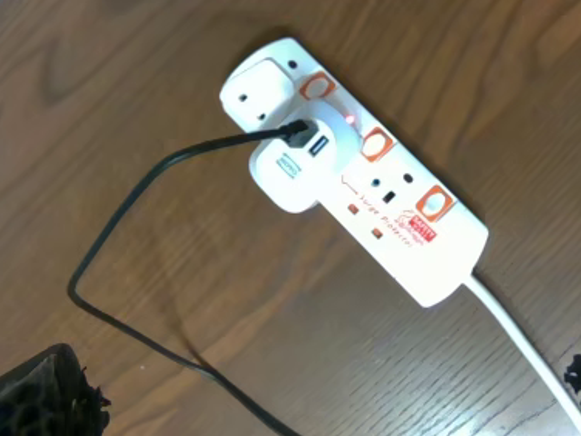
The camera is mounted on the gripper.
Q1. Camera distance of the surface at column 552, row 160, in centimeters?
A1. 31.9

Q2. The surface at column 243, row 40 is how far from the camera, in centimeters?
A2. 36.7

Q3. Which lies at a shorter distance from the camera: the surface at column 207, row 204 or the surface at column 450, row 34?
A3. surface at column 450, row 34

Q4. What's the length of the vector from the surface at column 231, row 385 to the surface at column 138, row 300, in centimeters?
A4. 9.8

